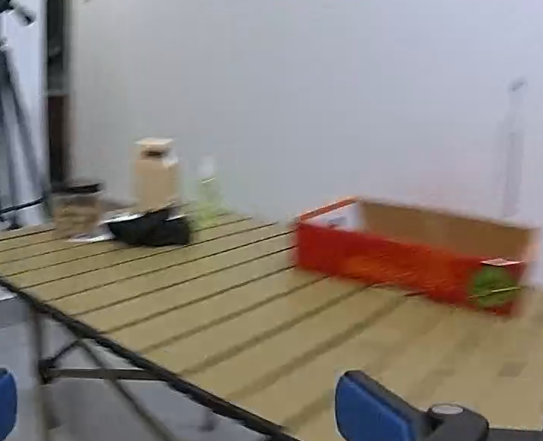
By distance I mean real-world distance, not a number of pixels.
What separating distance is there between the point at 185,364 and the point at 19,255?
0.421 meters

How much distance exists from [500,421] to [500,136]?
1.547 m

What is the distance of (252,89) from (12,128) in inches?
50.10

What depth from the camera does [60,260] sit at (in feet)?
2.536

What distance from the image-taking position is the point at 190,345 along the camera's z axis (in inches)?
21.14

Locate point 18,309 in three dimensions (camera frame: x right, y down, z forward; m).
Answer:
(-0.803, 0.286, 1.656)

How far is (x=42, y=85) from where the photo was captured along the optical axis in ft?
5.213

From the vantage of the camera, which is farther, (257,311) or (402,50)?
(402,50)

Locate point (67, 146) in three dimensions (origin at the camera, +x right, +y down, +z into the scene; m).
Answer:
(-1.304, -0.490, 3.452)

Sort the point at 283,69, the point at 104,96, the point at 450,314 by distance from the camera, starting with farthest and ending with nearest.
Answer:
the point at 104,96 > the point at 283,69 > the point at 450,314

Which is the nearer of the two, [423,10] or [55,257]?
[55,257]

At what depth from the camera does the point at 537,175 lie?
172.5 cm

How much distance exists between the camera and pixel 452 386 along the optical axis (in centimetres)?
48.1

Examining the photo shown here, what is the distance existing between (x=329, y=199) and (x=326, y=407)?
6.034 feet

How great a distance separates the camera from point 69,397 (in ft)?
4.174

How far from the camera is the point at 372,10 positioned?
1999 mm

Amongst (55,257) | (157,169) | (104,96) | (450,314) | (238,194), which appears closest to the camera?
(450,314)

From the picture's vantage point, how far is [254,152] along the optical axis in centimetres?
246.3

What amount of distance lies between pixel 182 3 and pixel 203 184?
1911 millimetres

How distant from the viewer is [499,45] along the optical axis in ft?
5.678

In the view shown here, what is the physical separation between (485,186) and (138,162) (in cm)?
127.5

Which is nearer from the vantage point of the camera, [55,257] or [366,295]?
[366,295]

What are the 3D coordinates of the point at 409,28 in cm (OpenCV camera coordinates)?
(51.7, -69.1, 192.4)
